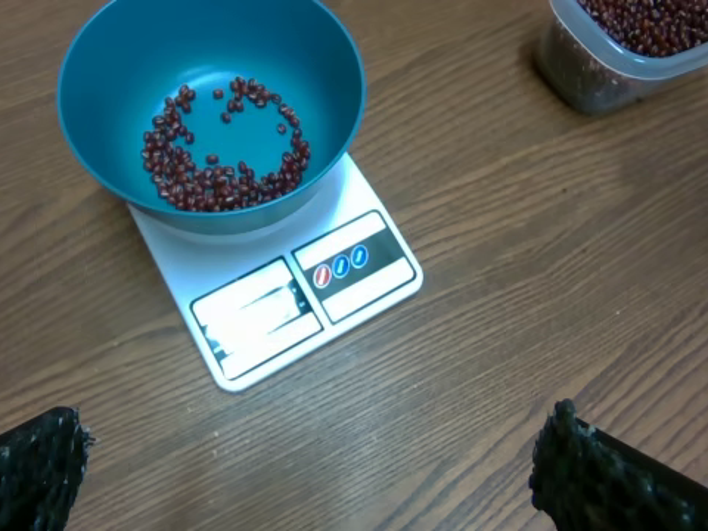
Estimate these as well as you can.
Question: Estimate the distance from the fingertips to the white scale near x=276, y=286. Roughly is fine.
Answer: 22 cm.

Question: Relative to the gripper's current aim, how far over and up or down is the blue bowl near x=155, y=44? Roughly is fine.
Answer: Left: 11 cm, up: 7 cm.

Question: Tell me how much farther the gripper must advance to line up with the blue bowl. Roughly is fine.
Answer: 27 cm.

